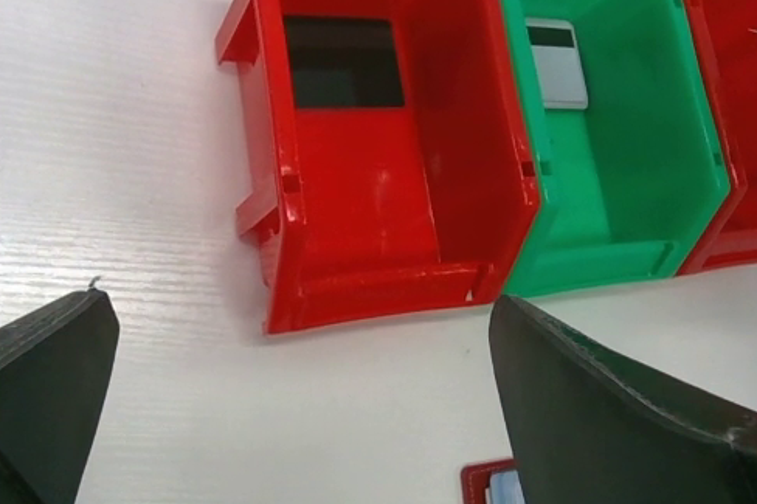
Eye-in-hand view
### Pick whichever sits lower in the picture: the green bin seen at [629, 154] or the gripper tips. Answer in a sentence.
In the picture, the gripper tips appear lower than the green bin seen at [629, 154].

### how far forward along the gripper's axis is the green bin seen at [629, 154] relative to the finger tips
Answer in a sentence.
Only counting the approach direction, the green bin seen at [629, 154] is forward of the fingertip plane by 8.0 in.

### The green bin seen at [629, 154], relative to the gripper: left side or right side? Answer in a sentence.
In the photo, the green bin seen at [629, 154] is found to the right of the gripper.

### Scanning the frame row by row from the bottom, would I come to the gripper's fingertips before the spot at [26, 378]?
No.

